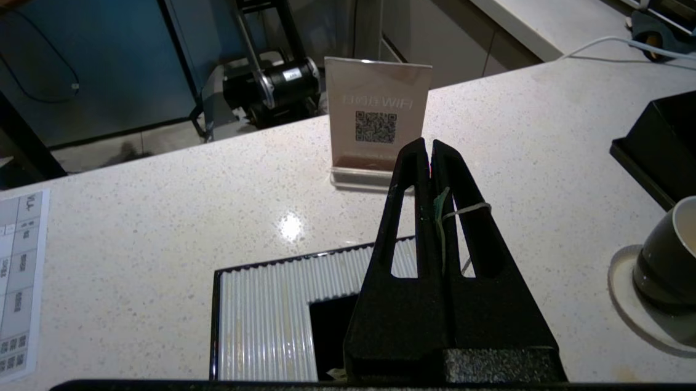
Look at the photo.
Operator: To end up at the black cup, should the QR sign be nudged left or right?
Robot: right
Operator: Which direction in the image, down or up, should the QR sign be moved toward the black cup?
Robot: down
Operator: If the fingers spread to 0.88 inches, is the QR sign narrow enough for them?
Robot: no
